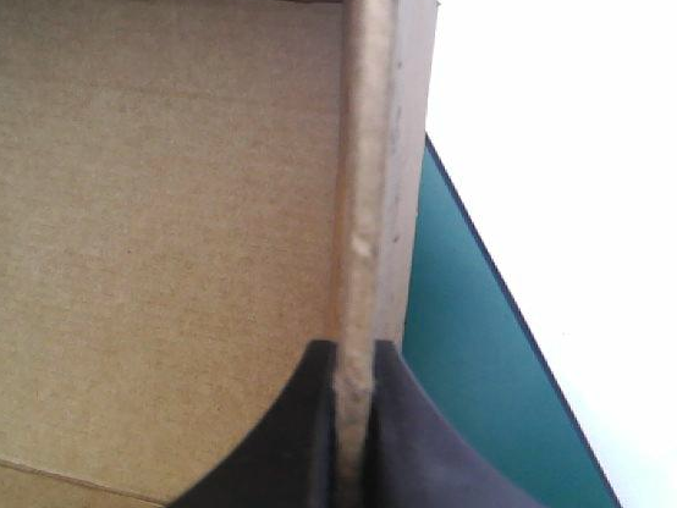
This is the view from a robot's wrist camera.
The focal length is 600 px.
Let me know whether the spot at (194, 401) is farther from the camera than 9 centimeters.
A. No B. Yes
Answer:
B.
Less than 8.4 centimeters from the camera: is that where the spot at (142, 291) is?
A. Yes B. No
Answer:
B.
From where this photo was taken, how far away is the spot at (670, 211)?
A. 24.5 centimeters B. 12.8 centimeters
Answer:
A.
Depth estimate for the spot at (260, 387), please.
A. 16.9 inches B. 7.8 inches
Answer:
B.
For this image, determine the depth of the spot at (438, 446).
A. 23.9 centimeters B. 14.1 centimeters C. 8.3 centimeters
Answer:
C.
